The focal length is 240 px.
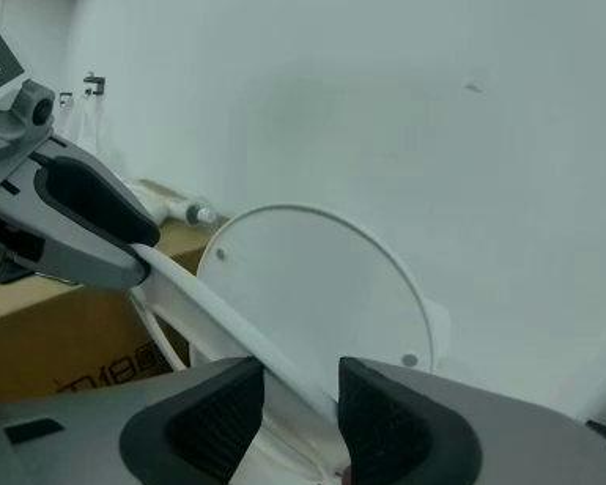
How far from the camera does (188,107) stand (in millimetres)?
632

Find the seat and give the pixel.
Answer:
(213, 304)

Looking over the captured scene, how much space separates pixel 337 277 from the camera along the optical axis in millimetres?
252

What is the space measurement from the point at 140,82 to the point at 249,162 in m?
0.736

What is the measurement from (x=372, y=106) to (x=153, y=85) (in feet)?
2.714

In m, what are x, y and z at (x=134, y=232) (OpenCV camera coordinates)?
(-0.132, -0.008, 0.163)

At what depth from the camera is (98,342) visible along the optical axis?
0.327m

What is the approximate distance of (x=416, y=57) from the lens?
1.087ft

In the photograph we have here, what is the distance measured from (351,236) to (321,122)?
0.311m

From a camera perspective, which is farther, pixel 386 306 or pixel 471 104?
pixel 471 104

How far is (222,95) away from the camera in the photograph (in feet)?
1.815

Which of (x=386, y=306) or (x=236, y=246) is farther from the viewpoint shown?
(x=236, y=246)

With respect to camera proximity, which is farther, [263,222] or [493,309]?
[493,309]

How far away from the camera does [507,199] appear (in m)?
0.315

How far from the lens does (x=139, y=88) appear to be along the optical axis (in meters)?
0.769

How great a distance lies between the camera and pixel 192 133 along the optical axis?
0.639m

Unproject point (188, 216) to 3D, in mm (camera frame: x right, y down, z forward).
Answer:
(-280, -64, 546)

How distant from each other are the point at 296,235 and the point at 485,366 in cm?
46.6
